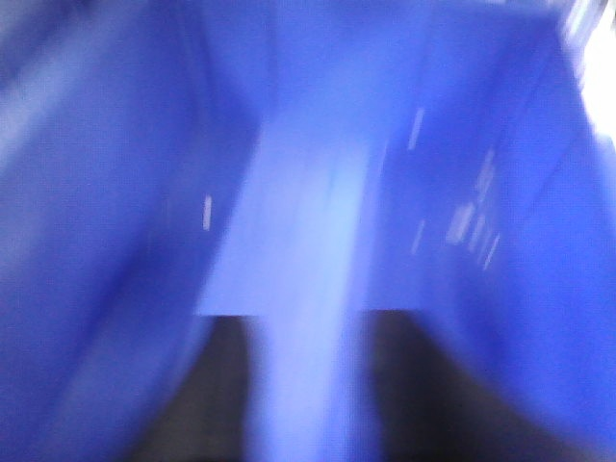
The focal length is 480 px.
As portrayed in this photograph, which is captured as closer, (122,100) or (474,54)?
(122,100)

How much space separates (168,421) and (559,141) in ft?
1.082

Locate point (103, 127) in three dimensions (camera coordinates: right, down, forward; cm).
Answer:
(-14.3, -6.1, 33.7)

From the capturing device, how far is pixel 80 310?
1.113 ft

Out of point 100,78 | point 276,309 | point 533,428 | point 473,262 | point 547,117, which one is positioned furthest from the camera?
point 473,262

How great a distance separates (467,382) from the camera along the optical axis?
7.8 cm

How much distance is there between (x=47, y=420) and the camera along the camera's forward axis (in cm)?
31.9

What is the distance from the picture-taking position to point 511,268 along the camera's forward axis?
1.216 feet

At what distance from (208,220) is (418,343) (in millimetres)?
388

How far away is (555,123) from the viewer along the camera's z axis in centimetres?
34.1

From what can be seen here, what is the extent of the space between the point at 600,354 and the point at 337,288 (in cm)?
21.1

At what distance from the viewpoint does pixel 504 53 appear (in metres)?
0.401

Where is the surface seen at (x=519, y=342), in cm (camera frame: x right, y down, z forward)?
(14.8, 8.9, 33.6)

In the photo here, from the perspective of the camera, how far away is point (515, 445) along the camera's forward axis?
0.064 meters

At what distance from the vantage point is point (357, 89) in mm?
443

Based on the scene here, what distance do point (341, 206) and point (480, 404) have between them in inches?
16.01

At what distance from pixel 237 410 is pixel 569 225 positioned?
0.273 meters

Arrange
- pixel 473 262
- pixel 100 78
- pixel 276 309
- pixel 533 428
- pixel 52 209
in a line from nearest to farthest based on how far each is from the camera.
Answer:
1. pixel 533 428
2. pixel 52 209
3. pixel 100 78
4. pixel 276 309
5. pixel 473 262

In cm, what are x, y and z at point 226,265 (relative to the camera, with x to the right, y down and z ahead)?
(-7.3, 4.5, 43.1)

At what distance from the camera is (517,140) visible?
403 millimetres

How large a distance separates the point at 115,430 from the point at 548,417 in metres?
0.278

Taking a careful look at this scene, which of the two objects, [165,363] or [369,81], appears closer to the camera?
[165,363]
